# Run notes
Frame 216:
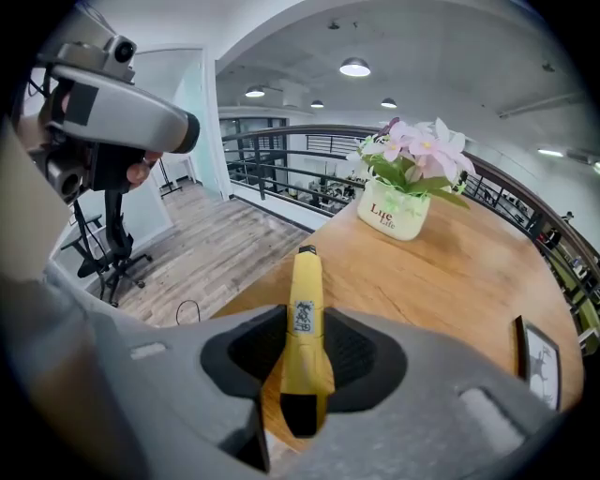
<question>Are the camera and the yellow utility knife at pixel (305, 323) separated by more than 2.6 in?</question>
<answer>yes</answer>
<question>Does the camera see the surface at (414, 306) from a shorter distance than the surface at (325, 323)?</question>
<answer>no</answer>
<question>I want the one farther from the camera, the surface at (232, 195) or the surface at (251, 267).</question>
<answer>the surface at (232, 195)</answer>
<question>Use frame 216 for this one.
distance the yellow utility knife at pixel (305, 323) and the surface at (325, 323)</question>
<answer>0.6 in</answer>
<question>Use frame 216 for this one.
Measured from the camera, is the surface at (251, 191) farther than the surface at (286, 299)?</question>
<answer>yes</answer>
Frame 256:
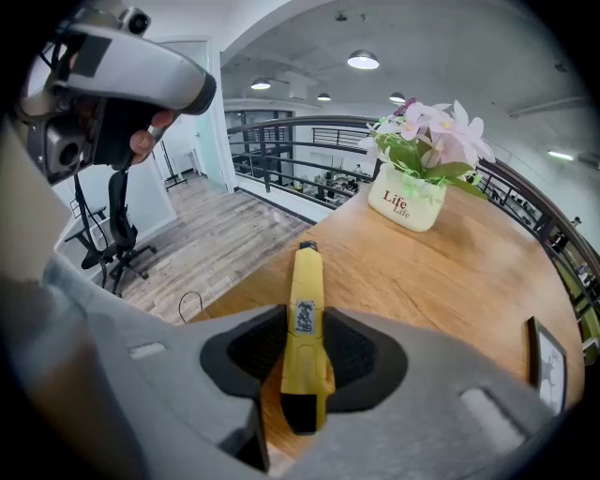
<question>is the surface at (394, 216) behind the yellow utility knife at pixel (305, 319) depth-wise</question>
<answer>yes</answer>
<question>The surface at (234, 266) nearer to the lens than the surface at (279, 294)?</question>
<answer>no</answer>
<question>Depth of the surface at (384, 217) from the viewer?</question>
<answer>8.6 in</answer>
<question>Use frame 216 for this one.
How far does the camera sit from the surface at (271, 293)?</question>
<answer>5.8 in</answer>
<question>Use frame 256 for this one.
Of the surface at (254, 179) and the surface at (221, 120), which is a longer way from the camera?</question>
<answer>the surface at (254, 179)</answer>
